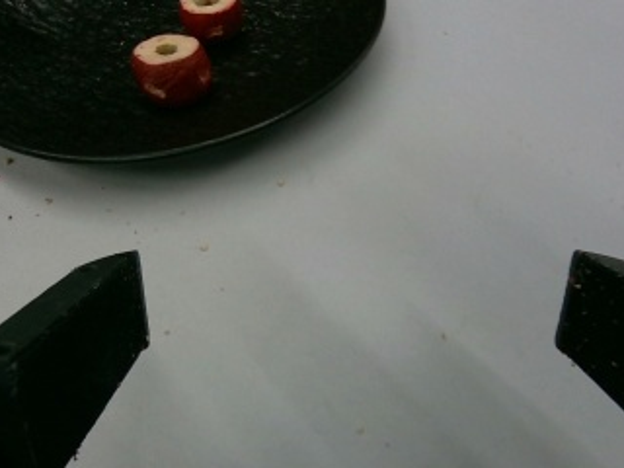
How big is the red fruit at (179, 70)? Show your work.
Real size ≈ 2.9 cm
Edge pixels: (133, 70), (209, 70)
Apparent size = 209 − 133 = 76 px
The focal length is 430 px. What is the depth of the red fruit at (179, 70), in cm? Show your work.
Depth = focal length × real size / apparent size = 430 × 2.9 / 76 = 16.4 cm
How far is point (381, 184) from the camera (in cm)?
16.6
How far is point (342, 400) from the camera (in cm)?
12.3
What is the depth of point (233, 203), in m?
0.16
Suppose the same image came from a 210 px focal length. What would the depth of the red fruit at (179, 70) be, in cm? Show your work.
Depth = focal length × real size / apparent size = 210 × 2.9 / 76 = 8.0 cm
